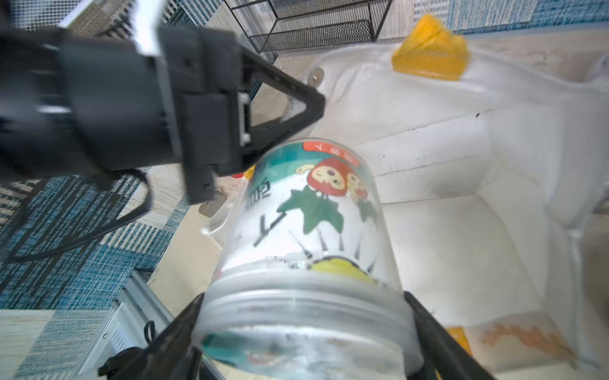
Q: Could you figure out which of the spot at (310,224) and the spot at (83,260) is farther away? Reply in plain English.
A: Of the two, the spot at (310,224) and the spot at (83,260), the farther is the spot at (83,260).
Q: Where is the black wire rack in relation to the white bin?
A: The black wire rack is behind the white bin, near the top of the view.
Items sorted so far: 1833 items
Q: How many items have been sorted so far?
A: So far, 1833 items have been sorted.
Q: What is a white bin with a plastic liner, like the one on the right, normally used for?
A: Holding trash
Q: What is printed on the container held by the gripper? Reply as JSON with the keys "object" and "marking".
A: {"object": "container", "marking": "cartoon characters with red heads and a green leaf shape"}
